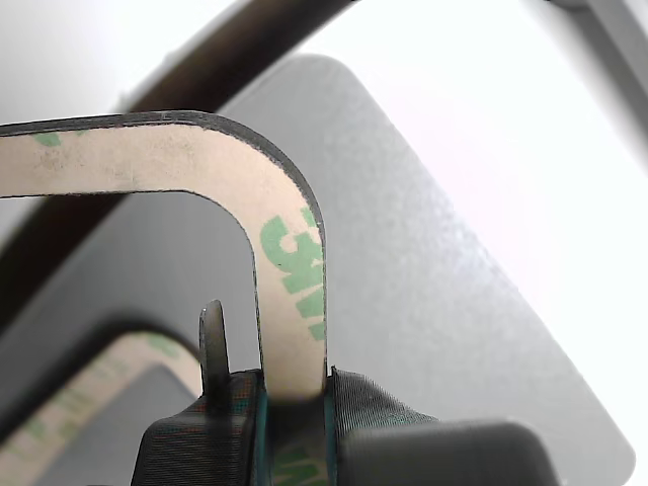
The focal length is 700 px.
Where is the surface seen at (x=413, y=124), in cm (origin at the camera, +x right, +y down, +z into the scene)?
(2.9, -5.1, 26.0)

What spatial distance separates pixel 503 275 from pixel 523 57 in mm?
89

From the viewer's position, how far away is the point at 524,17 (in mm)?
245

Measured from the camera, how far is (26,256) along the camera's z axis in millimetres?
274

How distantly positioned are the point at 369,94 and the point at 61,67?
0.12 metres

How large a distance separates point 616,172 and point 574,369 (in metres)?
0.09

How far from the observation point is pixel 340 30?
24.9 cm

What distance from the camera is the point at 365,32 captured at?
0.25 meters

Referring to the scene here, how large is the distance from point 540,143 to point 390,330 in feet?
0.32

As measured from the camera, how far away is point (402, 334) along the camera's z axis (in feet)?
0.94

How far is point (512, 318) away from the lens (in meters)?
0.28

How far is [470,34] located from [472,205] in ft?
0.22

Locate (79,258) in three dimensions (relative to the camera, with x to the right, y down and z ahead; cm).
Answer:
(-10.7, 0.0, 27.5)

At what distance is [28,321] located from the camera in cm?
28.2

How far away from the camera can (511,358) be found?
287 mm

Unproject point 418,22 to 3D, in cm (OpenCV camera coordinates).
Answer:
(3.1, -8.8, 24.6)

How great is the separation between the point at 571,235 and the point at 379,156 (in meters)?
0.09

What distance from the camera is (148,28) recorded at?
9.77 inches
